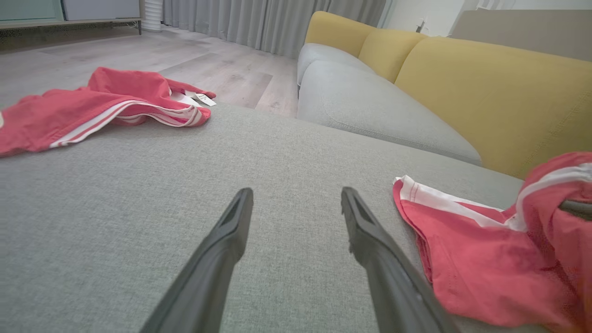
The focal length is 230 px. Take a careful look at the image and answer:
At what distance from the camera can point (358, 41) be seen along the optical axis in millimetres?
2473

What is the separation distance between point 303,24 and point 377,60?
1.823 meters

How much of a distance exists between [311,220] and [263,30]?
373.6 cm

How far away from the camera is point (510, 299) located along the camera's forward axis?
179mm

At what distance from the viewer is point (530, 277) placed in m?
0.195

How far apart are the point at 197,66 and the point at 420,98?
172.3 cm

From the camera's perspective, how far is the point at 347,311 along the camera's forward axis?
0.546ft

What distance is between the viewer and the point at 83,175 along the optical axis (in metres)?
0.202

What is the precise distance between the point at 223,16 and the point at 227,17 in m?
0.053

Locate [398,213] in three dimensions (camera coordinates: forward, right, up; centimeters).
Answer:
(25.8, 11.8, -4.3)

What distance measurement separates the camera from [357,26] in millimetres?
2423

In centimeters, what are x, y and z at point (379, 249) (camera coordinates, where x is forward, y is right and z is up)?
(7.3, 2.7, -2.4)

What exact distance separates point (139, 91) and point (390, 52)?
1856 mm

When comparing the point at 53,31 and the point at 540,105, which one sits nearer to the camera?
the point at 540,105

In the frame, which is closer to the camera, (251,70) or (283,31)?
(251,70)

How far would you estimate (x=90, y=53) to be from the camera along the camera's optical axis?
1516mm

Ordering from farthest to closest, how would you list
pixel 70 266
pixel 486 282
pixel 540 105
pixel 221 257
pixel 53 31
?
pixel 53 31 → pixel 540 105 → pixel 486 282 → pixel 70 266 → pixel 221 257

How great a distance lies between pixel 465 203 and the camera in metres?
0.276

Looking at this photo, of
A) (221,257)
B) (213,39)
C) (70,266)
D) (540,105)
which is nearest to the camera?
(221,257)

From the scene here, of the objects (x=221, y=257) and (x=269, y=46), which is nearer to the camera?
(x=221, y=257)

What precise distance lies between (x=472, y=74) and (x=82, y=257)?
1217 millimetres

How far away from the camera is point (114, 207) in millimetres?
183

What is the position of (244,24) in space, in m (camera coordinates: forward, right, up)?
(3.189, -0.733, 2.186)
